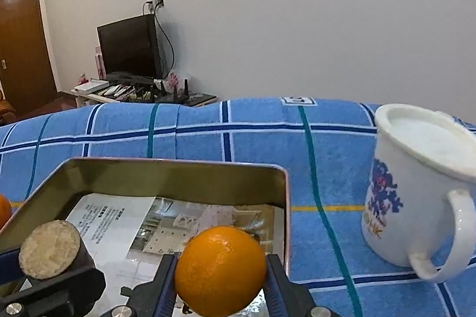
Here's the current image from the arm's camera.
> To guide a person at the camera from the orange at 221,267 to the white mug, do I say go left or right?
right
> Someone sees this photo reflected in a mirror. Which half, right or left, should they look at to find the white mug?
left
